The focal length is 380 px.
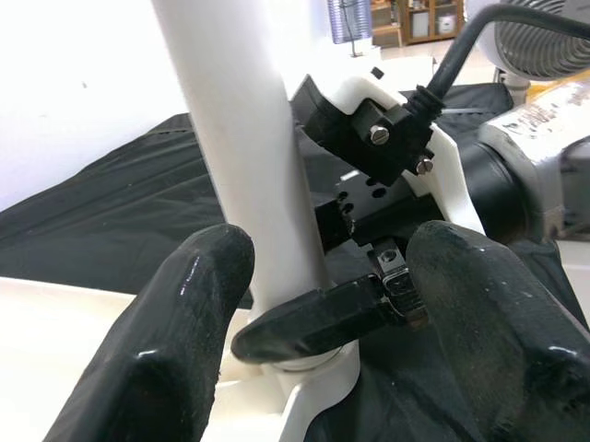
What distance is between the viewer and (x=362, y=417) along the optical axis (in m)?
0.18

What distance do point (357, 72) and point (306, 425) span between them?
15.2 cm

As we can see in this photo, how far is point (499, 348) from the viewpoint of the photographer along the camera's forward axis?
0.203 ft

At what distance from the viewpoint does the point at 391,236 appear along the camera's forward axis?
0.477 feet

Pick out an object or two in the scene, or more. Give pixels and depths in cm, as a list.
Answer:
- leg [244, 138]: 13.3 cm

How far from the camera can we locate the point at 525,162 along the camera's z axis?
0.14m

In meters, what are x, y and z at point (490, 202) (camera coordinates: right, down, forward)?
(0.076, -0.007, 0.149)

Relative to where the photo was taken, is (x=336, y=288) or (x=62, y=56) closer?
(x=336, y=288)

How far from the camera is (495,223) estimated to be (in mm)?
150

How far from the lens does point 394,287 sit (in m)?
0.14

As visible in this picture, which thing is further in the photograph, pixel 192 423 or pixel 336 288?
pixel 336 288

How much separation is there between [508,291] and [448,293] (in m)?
0.02

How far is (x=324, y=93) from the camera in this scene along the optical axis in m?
0.12

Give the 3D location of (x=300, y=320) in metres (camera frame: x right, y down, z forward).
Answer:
(0.001, 0.039, 0.145)

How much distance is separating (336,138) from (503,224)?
0.266 feet

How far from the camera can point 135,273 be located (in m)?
0.31

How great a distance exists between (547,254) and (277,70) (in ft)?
0.67

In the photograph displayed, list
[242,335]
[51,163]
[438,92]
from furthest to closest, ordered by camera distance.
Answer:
[51,163] > [242,335] > [438,92]
